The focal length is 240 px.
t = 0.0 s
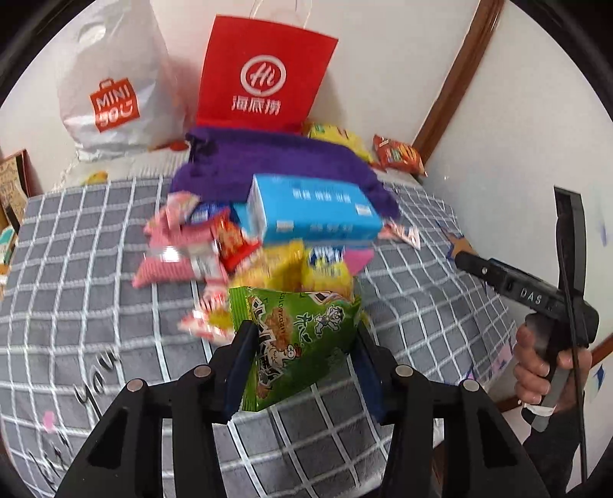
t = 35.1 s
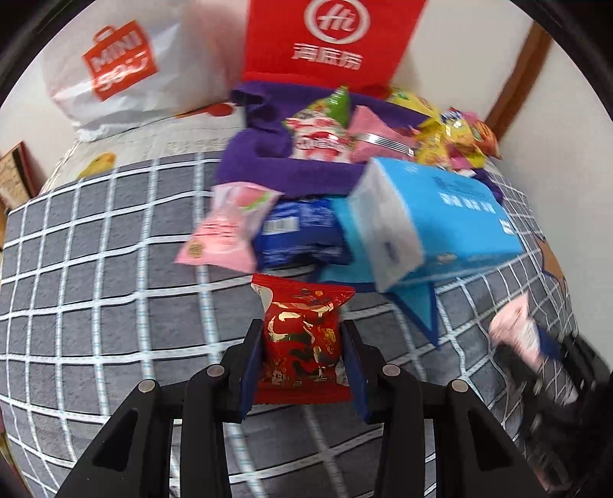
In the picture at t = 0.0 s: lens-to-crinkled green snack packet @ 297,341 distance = 9.5 cm
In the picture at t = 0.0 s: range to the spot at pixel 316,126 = 47.2 cm
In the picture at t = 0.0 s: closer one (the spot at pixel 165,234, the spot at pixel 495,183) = the spot at pixel 165,234
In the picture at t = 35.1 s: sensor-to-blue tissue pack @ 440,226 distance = 12.4 cm
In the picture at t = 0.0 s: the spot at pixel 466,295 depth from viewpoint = 33.6 cm
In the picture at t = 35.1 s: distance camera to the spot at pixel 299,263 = 15.7 cm
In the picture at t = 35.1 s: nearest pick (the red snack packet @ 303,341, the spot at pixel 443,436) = the spot at pixel 443,436
